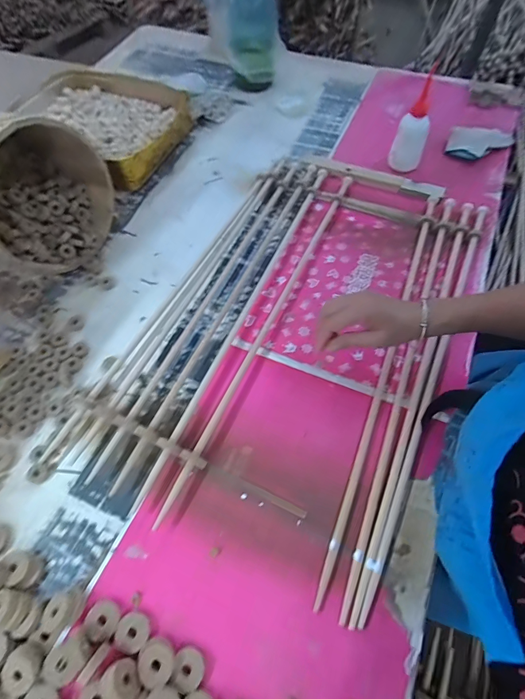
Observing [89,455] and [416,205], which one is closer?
[89,455]

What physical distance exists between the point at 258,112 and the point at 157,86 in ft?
0.760

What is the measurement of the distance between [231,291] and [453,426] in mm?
389

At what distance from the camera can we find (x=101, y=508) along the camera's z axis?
17.79 inches

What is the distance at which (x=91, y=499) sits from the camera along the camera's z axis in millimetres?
457

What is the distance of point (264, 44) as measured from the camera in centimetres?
83.7

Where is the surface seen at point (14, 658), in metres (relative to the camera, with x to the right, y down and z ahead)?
(-0.254, 0.317, 0.366)

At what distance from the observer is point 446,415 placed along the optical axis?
0.488 meters

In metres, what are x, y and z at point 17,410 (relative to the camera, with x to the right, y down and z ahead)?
(-0.348, 0.087, 0.506)

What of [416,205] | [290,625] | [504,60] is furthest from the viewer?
[504,60]

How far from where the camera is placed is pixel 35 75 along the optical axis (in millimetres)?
1389

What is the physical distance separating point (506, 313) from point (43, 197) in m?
0.716

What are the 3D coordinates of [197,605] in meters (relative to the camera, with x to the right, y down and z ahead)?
(-0.072, 0.285, 0.397)

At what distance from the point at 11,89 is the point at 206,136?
1213mm

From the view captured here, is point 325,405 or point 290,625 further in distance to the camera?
point 325,405

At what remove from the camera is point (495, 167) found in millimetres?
721

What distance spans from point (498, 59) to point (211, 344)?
1.514 metres

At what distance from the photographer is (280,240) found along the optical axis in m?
0.670

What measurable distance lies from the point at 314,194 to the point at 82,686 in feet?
2.583

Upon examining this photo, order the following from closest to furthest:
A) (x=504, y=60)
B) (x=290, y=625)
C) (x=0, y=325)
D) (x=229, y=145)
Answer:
(x=290, y=625) < (x=0, y=325) < (x=229, y=145) < (x=504, y=60)

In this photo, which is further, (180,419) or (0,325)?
(0,325)

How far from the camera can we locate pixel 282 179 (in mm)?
730

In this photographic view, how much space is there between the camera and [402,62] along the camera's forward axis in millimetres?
1831
